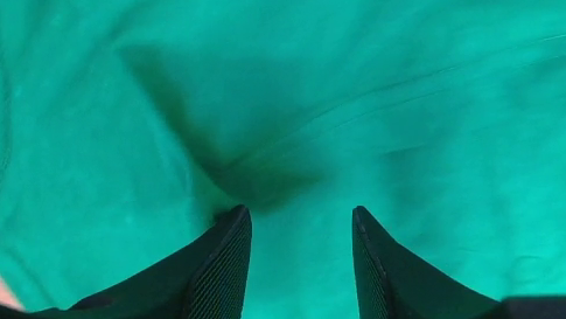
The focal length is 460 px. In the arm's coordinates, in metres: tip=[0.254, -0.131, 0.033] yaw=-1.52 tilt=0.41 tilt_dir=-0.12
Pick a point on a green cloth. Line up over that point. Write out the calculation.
Green cloth: at (451, 51)
Spot straight below the gripper: (296, 186)
Error right in the picture ≈ 0.050 m
Error up in the picture ≈ 0.050 m
Picture right, in the arm's axes = (cos(yaw), sin(yaw)) = (cos(-1.52), sin(-1.52)) = (0.051, -0.999)
Picture up, in the arm's axes = (-sin(yaw), cos(yaw)) = (0.999, 0.051)
Move = error right * picture right + error up * picture up = 0.050 * (0.051, -0.999) + 0.050 * (0.999, 0.051) = (0.053, -0.047) m
Target = tip + move = (0.254, -0.131) + (0.053, -0.047) = (0.307, -0.178) m
Length of the move = sqrt(0.053^2 + (-0.047)^2) = 0.071 m
Lined up already (within 0.02 m)? 0.071 >= 0.02, so no
